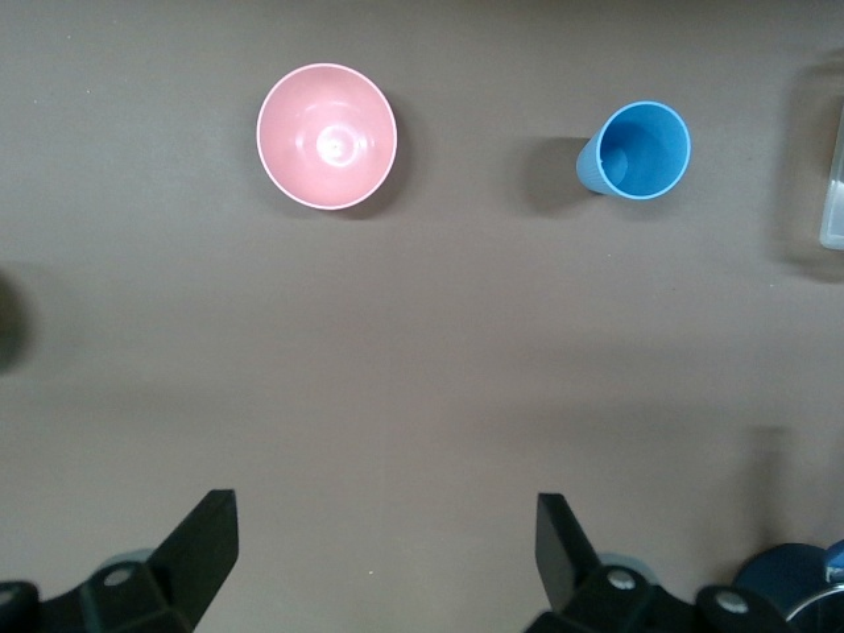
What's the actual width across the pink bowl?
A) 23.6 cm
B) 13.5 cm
B)
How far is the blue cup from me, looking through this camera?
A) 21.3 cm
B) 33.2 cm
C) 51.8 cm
C)
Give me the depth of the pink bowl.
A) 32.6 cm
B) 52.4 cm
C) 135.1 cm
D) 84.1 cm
B)
